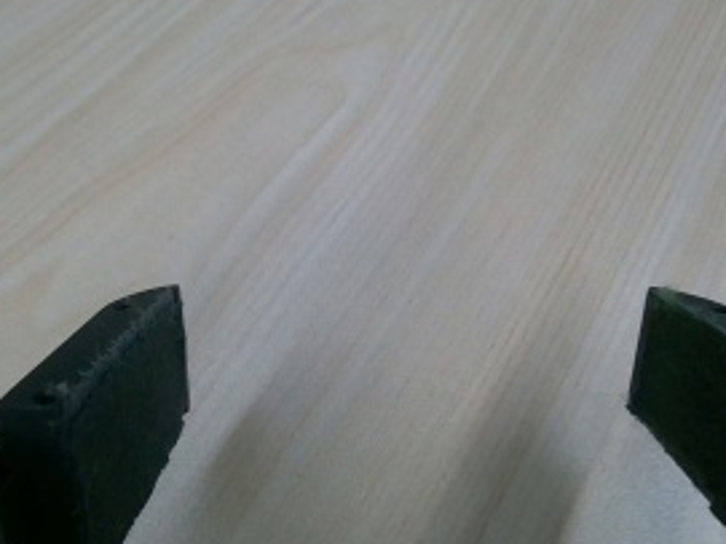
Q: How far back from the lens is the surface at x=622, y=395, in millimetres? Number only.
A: 121
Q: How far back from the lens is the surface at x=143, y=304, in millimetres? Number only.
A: 86
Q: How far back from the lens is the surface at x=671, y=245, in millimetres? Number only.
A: 139
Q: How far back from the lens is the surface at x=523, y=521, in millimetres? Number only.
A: 110
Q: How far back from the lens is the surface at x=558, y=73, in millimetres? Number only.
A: 166
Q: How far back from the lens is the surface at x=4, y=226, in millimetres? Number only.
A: 140
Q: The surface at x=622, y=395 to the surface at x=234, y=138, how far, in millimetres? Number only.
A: 112
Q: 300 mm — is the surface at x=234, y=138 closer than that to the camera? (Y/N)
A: Y
